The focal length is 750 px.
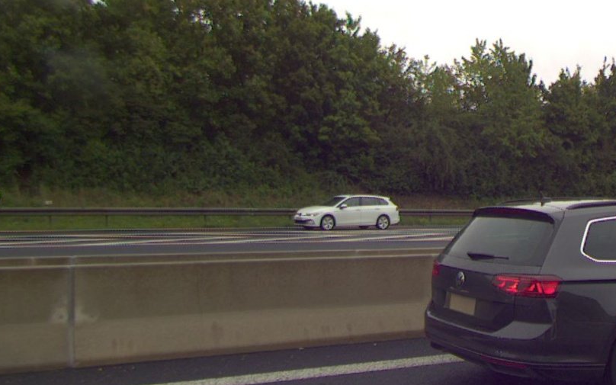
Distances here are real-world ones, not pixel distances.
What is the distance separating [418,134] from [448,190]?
3836 mm

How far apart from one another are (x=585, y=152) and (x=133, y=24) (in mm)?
31227

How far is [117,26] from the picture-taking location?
43225mm

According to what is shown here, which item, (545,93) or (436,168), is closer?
(436,168)

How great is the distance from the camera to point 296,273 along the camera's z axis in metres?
7.47

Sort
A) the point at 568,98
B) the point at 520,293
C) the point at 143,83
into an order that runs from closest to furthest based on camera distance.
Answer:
the point at 520,293 < the point at 143,83 < the point at 568,98

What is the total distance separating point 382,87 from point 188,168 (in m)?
15.2

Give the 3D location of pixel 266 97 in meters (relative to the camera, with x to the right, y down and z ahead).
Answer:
(-2.02, -4.78, 40.27)

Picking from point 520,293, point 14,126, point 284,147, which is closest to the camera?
point 520,293

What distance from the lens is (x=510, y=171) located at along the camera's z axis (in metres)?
46.8

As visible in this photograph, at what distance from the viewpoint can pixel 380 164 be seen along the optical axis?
43.6 metres

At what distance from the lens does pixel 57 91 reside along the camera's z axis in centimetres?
3849

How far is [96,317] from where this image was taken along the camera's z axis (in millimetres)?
6844

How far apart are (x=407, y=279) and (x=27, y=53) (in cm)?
3456

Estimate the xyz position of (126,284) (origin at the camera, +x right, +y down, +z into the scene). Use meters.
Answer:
(-1.53, 0.77, 6.93)

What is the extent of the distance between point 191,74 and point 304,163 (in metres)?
7.68

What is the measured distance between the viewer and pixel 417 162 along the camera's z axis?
4480cm

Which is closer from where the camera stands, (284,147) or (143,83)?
(143,83)

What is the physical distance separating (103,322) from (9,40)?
3228 cm

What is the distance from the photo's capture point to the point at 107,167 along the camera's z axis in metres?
36.6

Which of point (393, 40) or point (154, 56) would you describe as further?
point (393, 40)

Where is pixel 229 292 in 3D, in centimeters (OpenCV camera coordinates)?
(-70, 89, 724)

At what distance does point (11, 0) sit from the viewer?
41.5 meters
